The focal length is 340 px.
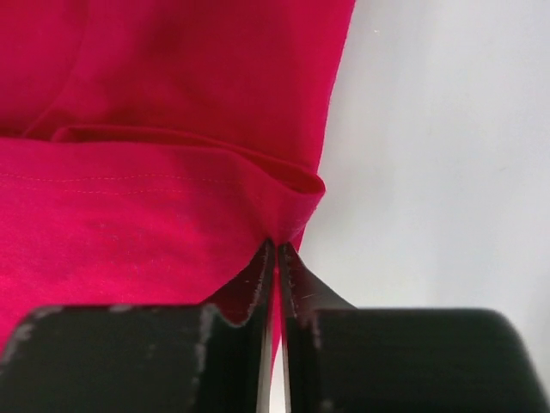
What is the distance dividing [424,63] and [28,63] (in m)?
0.14

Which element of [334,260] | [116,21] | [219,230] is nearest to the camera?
[116,21]

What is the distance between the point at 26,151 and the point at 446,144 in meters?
0.17

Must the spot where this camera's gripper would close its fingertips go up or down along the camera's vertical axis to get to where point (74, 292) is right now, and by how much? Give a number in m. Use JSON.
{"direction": "down", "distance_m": 0.027}

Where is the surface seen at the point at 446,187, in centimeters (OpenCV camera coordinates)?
(7.6, -0.9, 15.1)

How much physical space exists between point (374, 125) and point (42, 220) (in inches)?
5.87

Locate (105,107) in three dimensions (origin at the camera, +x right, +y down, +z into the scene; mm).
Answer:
(-64, -37, 124)

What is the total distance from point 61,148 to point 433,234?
0.549 ft

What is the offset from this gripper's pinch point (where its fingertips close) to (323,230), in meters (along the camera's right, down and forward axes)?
(0.023, -0.006, 0.014)

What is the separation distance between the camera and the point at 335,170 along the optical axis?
0.481 ft

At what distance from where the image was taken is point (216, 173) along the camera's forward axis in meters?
0.14

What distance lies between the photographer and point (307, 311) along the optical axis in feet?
0.25

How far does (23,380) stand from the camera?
3.1 cm

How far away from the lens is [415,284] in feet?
0.61

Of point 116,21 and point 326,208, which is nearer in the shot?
point 116,21

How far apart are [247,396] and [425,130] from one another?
0.12 meters

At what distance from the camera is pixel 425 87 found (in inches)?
5.03

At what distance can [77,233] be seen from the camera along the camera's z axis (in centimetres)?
15.4

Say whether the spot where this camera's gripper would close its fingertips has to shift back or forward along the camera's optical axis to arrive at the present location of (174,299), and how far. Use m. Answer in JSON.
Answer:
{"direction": "forward", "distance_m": 0.024}

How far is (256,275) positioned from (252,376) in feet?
0.14

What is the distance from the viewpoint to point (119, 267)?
0.16m

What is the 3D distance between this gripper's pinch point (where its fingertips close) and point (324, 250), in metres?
0.03

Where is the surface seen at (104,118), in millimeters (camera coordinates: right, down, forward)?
(-65, -34, 127)

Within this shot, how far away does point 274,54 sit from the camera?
0.368ft

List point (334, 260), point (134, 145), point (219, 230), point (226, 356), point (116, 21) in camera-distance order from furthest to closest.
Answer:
point (334, 260) > point (219, 230) > point (134, 145) > point (116, 21) > point (226, 356)

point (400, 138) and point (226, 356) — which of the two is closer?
point (226, 356)

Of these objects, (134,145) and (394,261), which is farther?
(394,261)
